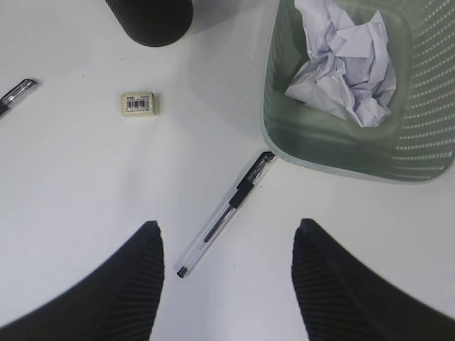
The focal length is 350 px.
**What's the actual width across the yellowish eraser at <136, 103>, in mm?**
Roughly 24 mm

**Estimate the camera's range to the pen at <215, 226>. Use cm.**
Roughly 35 cm

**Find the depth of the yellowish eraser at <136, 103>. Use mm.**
Roughly 355 mm

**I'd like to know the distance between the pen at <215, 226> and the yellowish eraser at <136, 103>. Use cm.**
Roughly 15 cm

